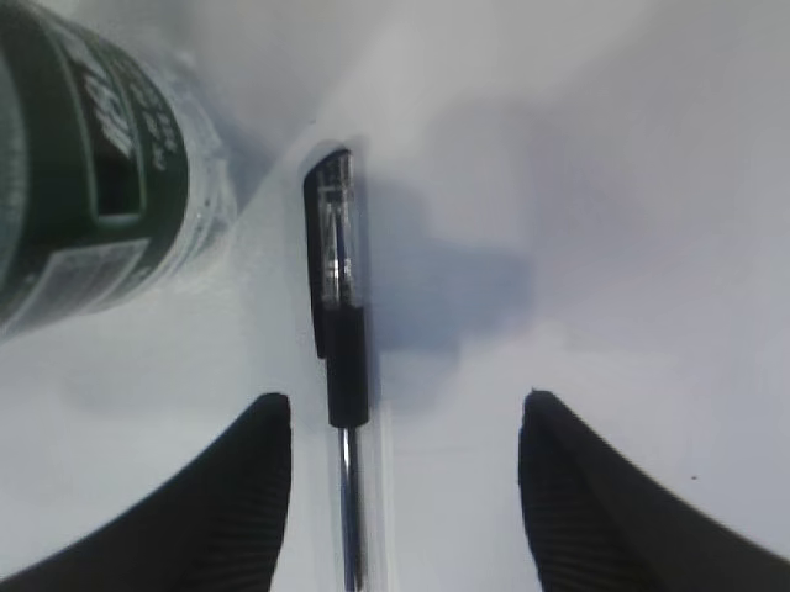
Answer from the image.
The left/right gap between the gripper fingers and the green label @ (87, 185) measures 1.7 inches left.
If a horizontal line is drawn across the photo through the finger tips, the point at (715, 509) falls below it.
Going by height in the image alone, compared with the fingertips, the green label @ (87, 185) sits higher.
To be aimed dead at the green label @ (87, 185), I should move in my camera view up.
